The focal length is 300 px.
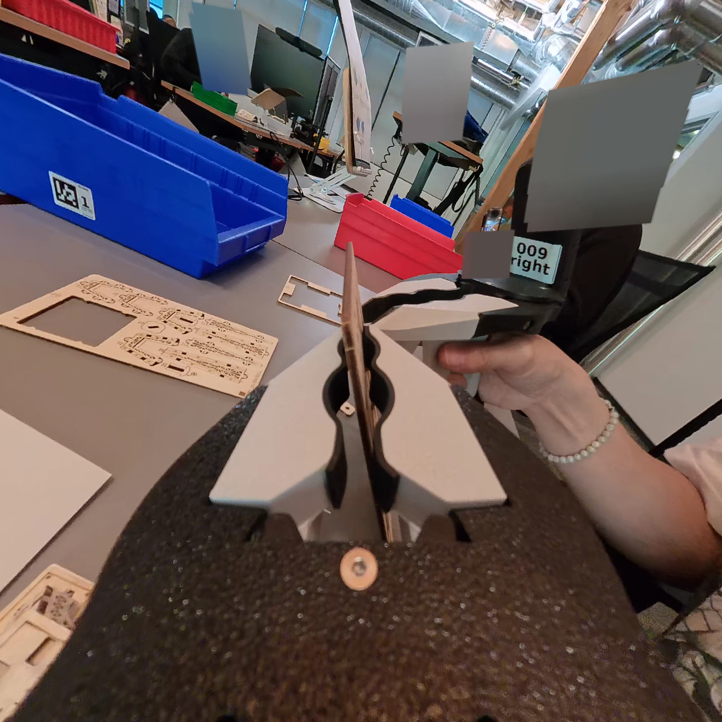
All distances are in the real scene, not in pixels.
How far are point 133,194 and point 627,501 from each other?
1.713 feet

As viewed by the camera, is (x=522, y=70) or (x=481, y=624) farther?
(x=522, y=70)

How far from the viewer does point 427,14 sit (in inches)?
170.46

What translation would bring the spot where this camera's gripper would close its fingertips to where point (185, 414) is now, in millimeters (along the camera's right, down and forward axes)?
(-116, 50, 47)

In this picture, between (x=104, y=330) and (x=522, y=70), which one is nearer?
(x=104, y=330)

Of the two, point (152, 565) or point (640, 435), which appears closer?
point (152, 565)

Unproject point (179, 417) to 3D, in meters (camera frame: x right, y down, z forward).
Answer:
(-0.117, 0.037, 0.196)

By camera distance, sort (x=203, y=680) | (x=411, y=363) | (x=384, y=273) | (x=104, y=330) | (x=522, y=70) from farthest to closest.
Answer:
(x=522, y=70) > (x=384, y=273) > (x=104, y=330) > (x=411, y=363) > (x=203, y=680)

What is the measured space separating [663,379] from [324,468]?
3753 mm

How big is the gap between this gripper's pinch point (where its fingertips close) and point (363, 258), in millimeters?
563

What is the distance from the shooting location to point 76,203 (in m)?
0.300

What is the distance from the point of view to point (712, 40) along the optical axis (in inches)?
82.83

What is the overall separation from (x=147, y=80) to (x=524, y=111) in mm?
5078

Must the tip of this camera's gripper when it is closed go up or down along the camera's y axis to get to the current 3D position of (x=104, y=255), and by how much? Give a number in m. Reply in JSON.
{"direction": "up", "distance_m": 0.089}

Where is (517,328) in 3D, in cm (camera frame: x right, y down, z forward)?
(9.3, -2.0, 18.0)

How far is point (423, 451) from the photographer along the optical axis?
0.075m

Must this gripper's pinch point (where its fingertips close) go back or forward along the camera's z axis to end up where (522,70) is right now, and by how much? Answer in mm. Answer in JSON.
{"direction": "forward", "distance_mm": 4279}

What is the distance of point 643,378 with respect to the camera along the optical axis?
9.389 feet

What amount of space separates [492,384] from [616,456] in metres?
0.130

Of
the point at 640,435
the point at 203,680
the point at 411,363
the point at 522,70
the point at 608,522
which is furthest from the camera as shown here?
the point at 522,70

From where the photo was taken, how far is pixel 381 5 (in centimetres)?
459.8

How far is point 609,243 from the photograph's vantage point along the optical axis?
85.7cm

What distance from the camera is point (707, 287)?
106.13 inches

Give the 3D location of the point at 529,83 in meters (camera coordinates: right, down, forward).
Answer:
(2.637, -4.336, 4.736)

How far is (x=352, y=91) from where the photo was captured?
0.811 meters

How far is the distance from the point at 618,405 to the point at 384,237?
11.518ft

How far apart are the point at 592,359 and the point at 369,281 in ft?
12.615
